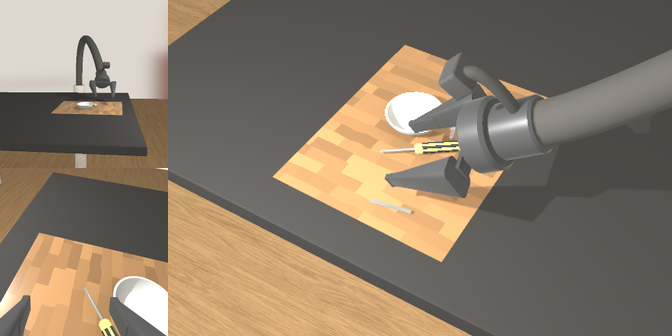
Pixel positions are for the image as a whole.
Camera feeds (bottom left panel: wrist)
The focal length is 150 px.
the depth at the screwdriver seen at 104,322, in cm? ~17.8 centimetres
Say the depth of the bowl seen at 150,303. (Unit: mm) ~221 millimetres
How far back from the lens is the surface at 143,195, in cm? ~48.1 centimetres
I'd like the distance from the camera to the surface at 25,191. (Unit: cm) ~223.6 centimetres
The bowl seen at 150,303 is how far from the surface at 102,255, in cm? ~10.2 centimetres
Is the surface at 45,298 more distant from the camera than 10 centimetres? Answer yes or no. yes
